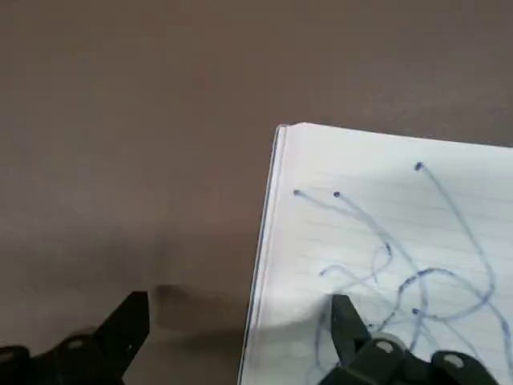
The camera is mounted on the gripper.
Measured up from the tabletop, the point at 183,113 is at 0.000 m.
